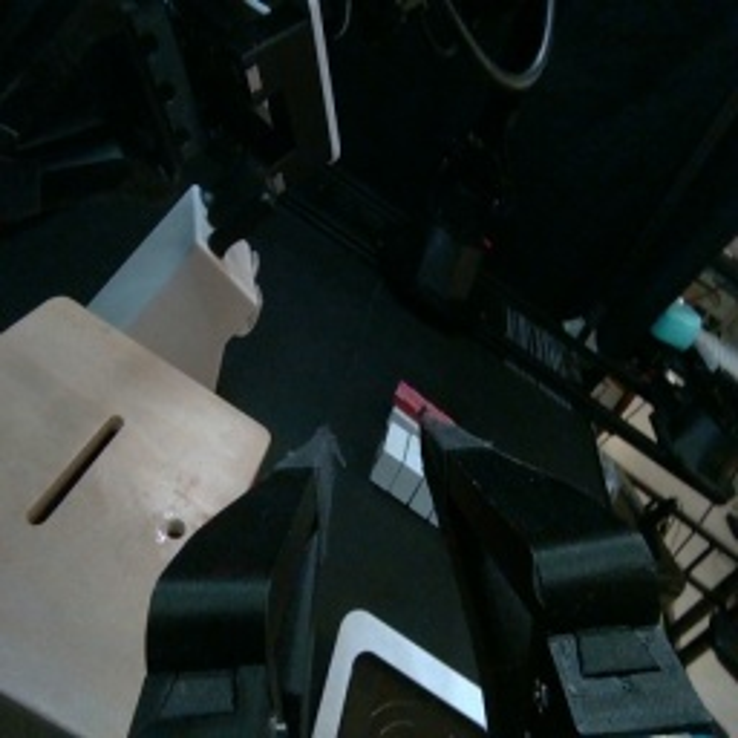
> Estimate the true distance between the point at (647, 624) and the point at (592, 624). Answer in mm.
9mm
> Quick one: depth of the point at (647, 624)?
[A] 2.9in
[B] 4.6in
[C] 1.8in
[A]
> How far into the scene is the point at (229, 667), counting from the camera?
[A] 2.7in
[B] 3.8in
[A]
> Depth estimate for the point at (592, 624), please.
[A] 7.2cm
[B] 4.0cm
[A]
